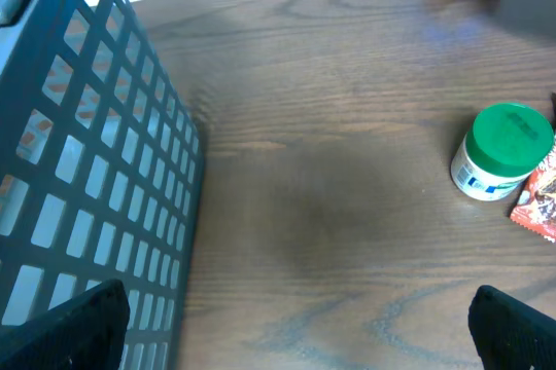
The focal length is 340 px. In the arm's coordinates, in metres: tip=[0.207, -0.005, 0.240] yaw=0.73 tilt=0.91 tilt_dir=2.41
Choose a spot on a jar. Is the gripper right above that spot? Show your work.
Jar: pixel (507, 143)
Spot straight below the gripper: (339, 333)
Gap right in the image ≈ 0.153 m
Gap up in the image ≈ 0.150 m
Image right, in the arm's axes = (cos(yaw), sin(yaw)) = (cos(0.73), sin(0.73)) = (0.745, 0.667)
Image up, in the arm's axes = (-sin(yaw), cos(yaw)) = (-0.667, 0.745)
Move = gap right × image right + gap up × image up = 0.153 × (0.745, 0.667) + 0.150 × (-0.667, 0.745) = (0.014, 0.214) m
Goal = tip + move = (0.207, -0.005) + (0.014, 0.214) = (0.221, 0.209) m
Length of the move = √(0.014² + 0.214²) = 0.214 m
Lined up (within 0.02 m)? 0.214 ≥ 0.02, so no
